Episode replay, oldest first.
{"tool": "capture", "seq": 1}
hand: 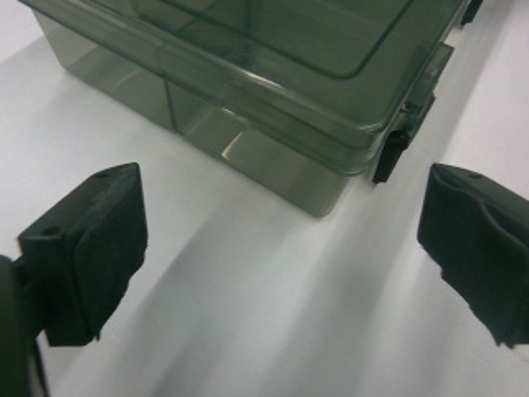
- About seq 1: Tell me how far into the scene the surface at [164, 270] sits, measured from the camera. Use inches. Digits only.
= 4.4
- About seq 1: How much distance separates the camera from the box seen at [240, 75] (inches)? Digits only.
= 3.6
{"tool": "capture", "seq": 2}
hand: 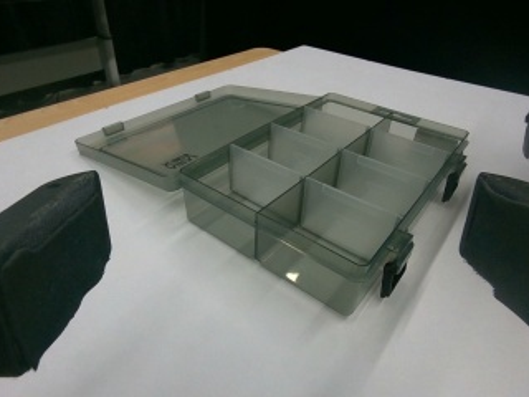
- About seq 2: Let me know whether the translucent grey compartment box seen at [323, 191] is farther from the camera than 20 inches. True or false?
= False.
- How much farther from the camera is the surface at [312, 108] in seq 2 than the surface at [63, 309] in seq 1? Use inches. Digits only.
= 9.9
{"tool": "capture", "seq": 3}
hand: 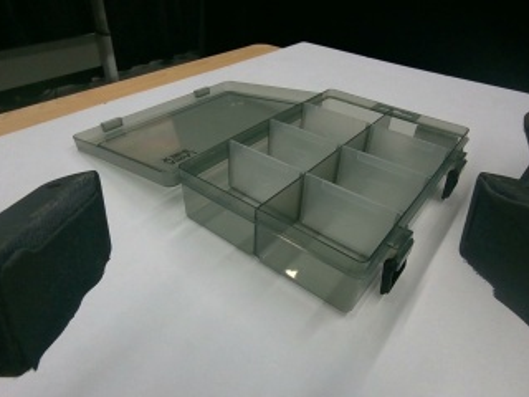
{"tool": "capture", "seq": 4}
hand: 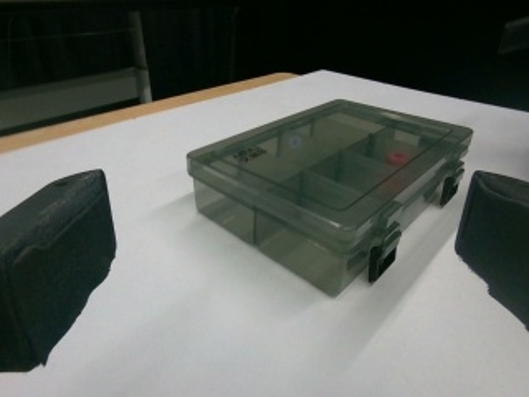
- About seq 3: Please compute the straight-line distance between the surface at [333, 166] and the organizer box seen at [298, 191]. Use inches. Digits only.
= 1.8
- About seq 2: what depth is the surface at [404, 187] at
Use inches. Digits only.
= 9.5
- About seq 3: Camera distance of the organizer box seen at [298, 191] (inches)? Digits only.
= 8.9
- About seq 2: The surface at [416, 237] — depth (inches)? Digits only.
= 9.8
